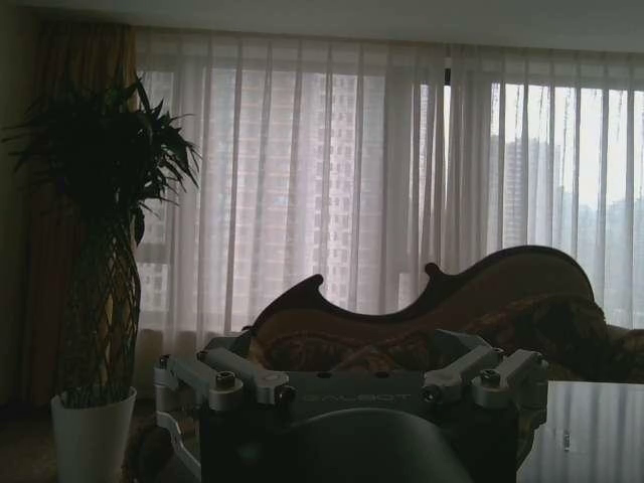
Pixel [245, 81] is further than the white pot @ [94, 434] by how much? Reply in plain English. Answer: Estimated 88 cm.
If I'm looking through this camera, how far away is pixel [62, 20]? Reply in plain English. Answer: I'd estimate 226 cm.
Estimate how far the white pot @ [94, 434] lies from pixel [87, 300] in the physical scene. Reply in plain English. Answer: Close to 53 cm.
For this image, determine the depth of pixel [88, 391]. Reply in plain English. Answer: It's 167 cm away.
